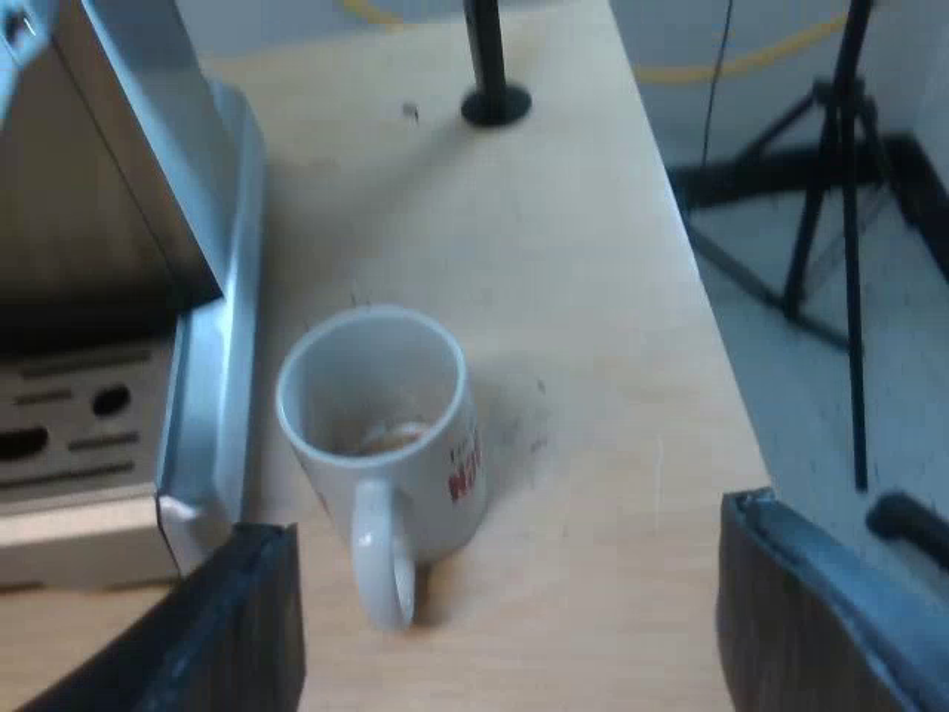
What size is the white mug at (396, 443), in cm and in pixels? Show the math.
Actual size ~ 12.3 cm
Edge pixels: (337, 314), (446, 552)
Size in pixels = sqrt((446 - 337)**2 + (552 - 314)**2) = 262 px
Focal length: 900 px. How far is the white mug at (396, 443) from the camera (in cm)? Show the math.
Distance = focal length * actual size / size in pixels = 900 * 12.3 / 262 = 42.3 cm
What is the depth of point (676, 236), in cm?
54.8
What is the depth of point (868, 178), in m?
1.501
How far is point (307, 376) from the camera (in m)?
0.407
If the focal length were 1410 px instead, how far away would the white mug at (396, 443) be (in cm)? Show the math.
Distance = focal length * actual size / size in pixels = 1410 * 12.3 / 262 = 66.2 cm
